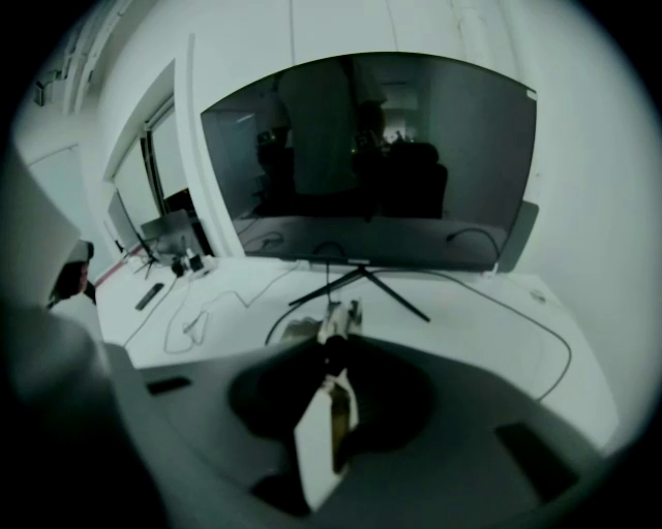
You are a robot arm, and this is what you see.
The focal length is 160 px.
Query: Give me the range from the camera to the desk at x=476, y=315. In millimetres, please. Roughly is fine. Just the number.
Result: 284
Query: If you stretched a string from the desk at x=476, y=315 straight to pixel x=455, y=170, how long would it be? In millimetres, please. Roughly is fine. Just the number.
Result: 327
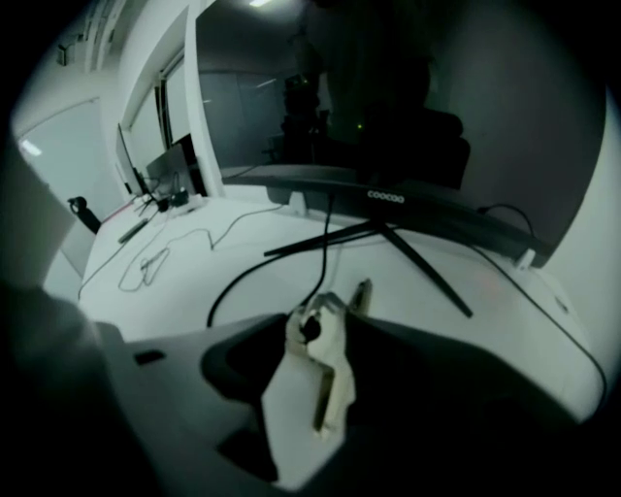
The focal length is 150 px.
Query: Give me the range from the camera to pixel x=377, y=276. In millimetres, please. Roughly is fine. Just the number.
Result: 202
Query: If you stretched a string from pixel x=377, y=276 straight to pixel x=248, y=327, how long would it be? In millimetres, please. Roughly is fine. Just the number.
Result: 183
